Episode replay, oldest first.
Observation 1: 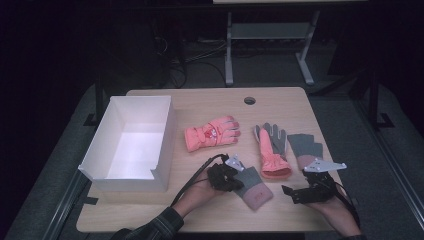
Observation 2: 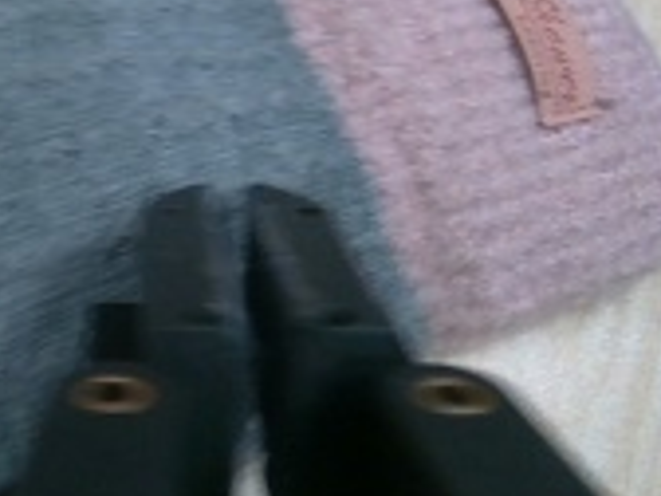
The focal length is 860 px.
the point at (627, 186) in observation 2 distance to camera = 131 millimetres
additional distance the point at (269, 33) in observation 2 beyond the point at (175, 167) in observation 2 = 27 millimetres
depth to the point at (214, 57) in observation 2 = 108 millimetres
